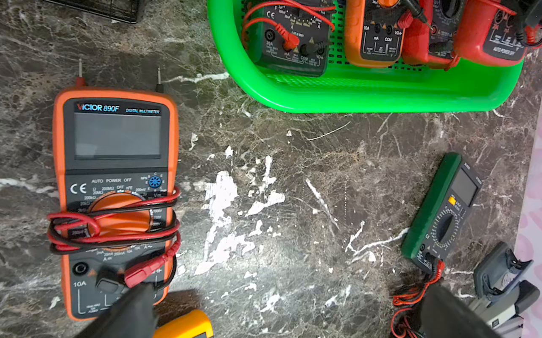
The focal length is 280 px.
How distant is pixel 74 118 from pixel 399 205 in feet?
1.291

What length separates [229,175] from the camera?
301 millimetres

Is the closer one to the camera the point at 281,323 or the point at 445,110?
the point at 445,110

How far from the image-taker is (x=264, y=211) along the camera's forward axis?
0.325 metres

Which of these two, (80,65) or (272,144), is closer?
(80,65)

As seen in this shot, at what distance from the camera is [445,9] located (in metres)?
0.298

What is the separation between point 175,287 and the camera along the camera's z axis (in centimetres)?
30.3

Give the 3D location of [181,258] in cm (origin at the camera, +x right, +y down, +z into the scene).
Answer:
(-8.7, 8.1, 29.9)

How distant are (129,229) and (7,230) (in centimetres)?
9.7

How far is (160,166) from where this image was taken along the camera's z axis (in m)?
0.232

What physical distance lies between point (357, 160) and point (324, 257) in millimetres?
125

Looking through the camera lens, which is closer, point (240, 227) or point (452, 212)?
point (240, 227)

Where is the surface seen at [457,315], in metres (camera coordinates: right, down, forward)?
(0.053, 0.038, 0.081)

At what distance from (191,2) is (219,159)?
0.460 feet

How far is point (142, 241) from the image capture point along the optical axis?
0.760 ft

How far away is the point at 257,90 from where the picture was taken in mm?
195

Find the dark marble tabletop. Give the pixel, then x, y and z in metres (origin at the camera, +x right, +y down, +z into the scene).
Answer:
[287, 159], at (0.020, -0.011, 0.323)

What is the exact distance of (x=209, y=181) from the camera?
293 millimetres
